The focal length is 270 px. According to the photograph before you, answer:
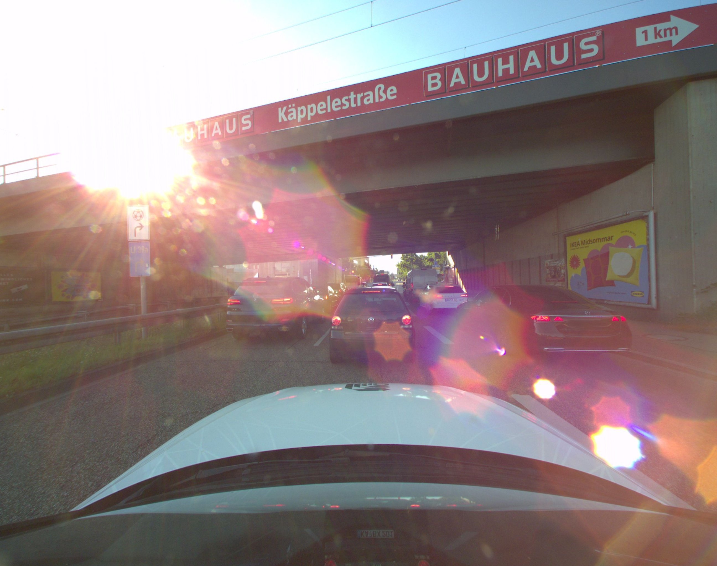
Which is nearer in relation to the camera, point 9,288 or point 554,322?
point 554,322

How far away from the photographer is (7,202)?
14.6 m

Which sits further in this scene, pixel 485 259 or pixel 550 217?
pixel 485 259

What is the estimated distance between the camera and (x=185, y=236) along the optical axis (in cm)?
1790

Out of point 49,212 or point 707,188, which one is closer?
point 707,188

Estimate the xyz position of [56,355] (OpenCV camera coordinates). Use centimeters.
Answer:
(-586, 140, 511)

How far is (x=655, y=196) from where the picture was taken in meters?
7.56

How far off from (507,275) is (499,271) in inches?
46.9

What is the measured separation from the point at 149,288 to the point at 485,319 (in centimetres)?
3554

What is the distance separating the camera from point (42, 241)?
18.2 metres

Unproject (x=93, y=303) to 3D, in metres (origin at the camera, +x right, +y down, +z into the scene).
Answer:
(-24.44, 1.96, 24.25)

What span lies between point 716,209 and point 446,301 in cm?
785

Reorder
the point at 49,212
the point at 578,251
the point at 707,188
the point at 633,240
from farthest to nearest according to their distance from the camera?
the point at 49,212 → the point at 578,251 → the point at 633,240 → the point at 707,188

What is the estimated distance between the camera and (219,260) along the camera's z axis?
3515cm

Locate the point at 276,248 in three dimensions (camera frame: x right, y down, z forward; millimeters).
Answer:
(-8368, -3113, 25715)

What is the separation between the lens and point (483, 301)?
6878mm

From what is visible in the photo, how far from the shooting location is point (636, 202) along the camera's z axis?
814cm

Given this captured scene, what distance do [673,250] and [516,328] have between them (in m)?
5.90

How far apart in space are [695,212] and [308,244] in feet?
70.8

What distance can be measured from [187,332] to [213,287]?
37.6m

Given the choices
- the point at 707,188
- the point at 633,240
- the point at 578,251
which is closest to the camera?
the point at 707,188

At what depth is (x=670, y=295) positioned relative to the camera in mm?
7233

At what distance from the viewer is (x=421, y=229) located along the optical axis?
19.0 m
